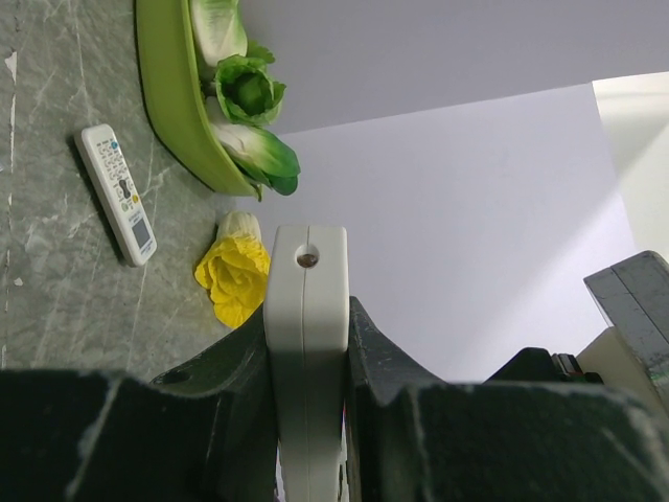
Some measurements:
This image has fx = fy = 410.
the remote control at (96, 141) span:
13 centimeters.
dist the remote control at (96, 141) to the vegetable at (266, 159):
30 centimeters.
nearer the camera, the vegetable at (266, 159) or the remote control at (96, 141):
The remote control.
